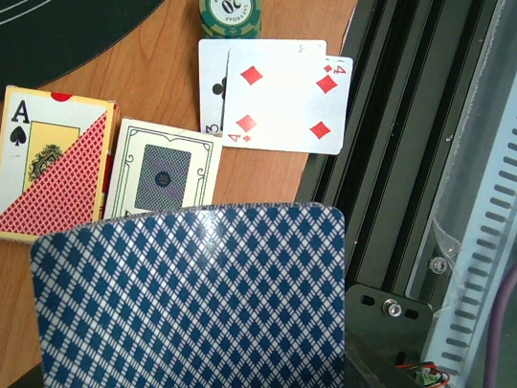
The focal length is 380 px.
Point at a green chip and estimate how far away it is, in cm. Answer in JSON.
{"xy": [230, 6], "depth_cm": 23.4}
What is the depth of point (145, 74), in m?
0.250
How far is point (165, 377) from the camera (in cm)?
6.7
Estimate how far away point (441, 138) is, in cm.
27.4
